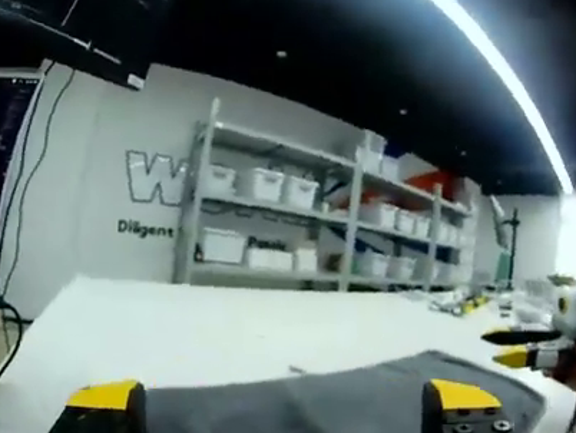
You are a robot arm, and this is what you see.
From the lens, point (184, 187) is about 2.7m away.
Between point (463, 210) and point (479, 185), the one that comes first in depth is point (463, 210).
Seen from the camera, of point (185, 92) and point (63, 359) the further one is point (185, 92).
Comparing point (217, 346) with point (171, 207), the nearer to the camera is point (217, 346).
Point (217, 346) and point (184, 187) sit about 2.4m from each other.
